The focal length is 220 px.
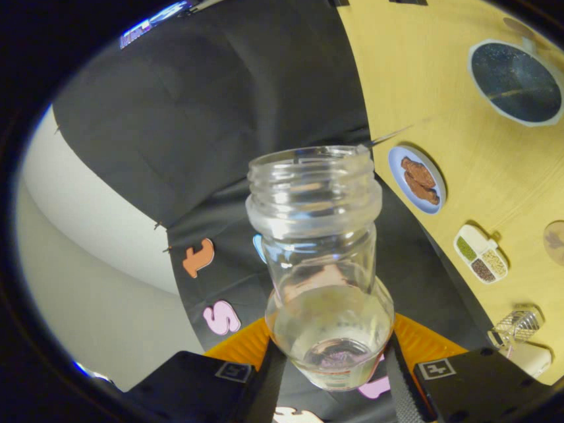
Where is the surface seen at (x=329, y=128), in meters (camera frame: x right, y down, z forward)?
(0.218, -0.495, 1.029)

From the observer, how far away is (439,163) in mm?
314

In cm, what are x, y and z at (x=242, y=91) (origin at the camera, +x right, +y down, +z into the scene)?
(-23.1, -64.1, 86.8)

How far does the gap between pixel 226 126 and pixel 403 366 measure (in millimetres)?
1169

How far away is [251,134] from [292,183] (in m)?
1.098

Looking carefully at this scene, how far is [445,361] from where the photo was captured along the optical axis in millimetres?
46

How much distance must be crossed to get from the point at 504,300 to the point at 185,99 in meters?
1.436

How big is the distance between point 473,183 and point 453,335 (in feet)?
2.016

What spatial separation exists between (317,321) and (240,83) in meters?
1.071

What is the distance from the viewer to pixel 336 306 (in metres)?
0.085

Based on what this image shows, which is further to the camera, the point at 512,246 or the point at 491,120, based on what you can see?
the point at 512,246

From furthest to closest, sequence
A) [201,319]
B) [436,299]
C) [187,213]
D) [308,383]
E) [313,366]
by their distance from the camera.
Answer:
[187,213] > [201,319] > [308,383] > [436,299] > [313,366]

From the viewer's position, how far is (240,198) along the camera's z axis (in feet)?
3.957

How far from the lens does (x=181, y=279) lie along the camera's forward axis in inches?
48.73

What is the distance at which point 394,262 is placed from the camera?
643mm

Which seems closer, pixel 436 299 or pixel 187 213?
pixel 436 299

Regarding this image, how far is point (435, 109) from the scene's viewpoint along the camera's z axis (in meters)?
0.243

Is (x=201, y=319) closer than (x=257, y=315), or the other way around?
(x=257, y=315)

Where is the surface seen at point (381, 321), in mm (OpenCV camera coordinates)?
(45, 61, 84)

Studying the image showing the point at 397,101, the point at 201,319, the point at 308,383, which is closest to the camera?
the point at 397,101

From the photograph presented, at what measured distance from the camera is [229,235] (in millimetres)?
1137

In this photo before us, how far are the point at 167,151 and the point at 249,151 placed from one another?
1.614 feet

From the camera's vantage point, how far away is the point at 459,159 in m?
0.254
